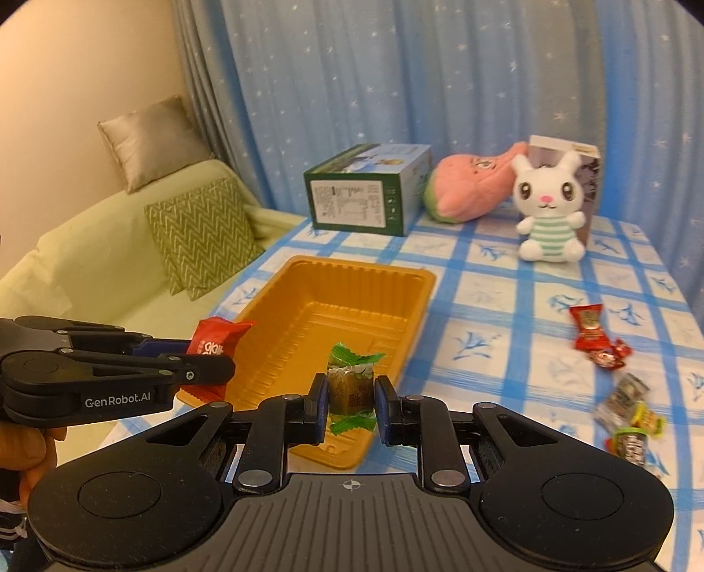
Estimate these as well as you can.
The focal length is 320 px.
<question>What's the depth of point 100,142 in this frame? Roughly is fine. Use a full sentence.</question>
<answer>Along the camera's viewing axis, point 100,142 is 1042 mm out.</answer>
<question>What's the depth of point 438,78 in this frame? Roughly is fine. Use a full sentence.</question>
<answer>Along the camera's viewing axis, point 438,78 is 695 mm out.</answer>
<question>What's the depth of point 289,82 in this frame? Roughly is fine. Use a full sentence.</question>
<answer>Along the camera's viewing axis, point 289,82 is 1006 mm out.</answer>
<question>What's the depth of point 554,369 in this frame? Roughly is fine. Use a full sentence.</question>
<answer>Along the camera's viewing axis, point 554,369 is 336 mm out.</answer>
<question>What's the depth of point 274,134 in this frame? Roughly is fine. Use a full sentence.</question>
<answer>Along the camera's viewing axis, point 274,134 is 1207 mm out.</answer>
<question>What's the depth of point 166,185 in this frame? Roughly is fine. Use a full sentence.</question>
<answer>Along the camera's viewing axis, point 166,185 is 1150 mm out.</answer>
<question>Give me the range from the camera to point 91,140. Roughly is fine. Use a full sentence.</question>
<answer>The distance from the camera to point 91,140 is 1004 mm.</answer>
